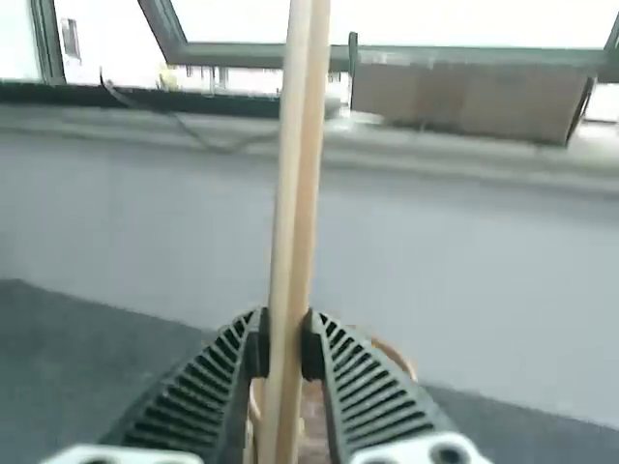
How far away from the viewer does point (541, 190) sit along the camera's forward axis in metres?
0.363

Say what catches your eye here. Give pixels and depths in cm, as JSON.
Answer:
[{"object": "upright chopstick", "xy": [301, 145], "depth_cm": 11.7}]

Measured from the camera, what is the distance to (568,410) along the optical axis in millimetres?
417

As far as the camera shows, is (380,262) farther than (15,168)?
No

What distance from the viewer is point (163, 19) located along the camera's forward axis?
34.53 inches

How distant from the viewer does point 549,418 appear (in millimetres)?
419

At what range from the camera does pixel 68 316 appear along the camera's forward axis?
0.570 metres

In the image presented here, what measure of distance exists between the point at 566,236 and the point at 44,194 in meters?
0.598

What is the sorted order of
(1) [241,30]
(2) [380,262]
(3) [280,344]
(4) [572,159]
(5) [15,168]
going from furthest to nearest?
1. (1) [241,30]
2. (5) [15,168]
3. (2) [380,262]
4. (4) [572,159]
5. (3) [280,344]

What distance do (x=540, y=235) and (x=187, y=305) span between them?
40.0 cm

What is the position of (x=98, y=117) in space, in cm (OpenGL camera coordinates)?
(-24.4, 12.5, -47.8)

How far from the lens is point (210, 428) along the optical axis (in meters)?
0.082

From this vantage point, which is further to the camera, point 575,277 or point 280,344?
point 575,277

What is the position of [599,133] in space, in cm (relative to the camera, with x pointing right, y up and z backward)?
(25.0, 8.9, -39.4)

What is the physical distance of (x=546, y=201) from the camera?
0.366 meters

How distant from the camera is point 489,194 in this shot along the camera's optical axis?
38.0cm

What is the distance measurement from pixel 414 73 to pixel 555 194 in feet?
0.503

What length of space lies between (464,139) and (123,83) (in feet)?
1.180
